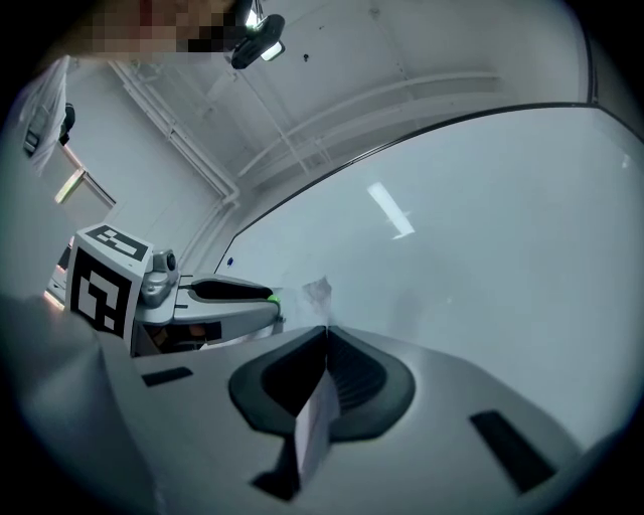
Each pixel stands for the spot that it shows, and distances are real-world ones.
pixel 251,323 to pixel 379,185 dist - 21.7cm
which farther pixel 386,291 or pixel 449,300 - pixel 386,291
straight-line distance pixel 228,140 to pixel 386,291 - 294.1cm
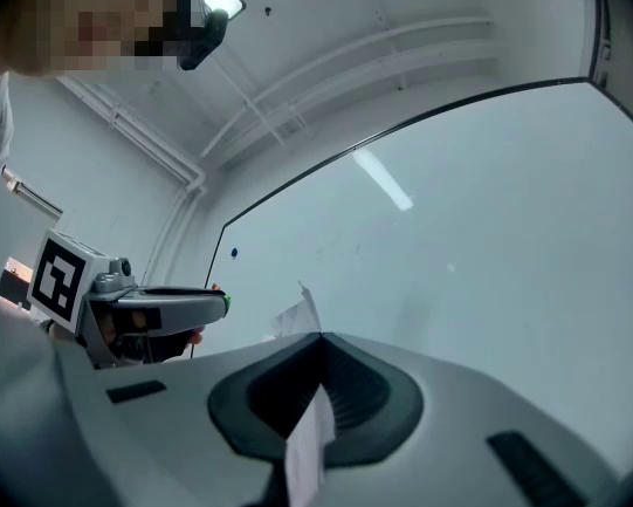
pixel 446,255 to pixel 233,186 dist - 241.1cm
which farther pixel 433,282 or pixel 233,186 - pixel 233,186
straight-line distance pixel 255,138 to pixel 433,282 - 238.3cm
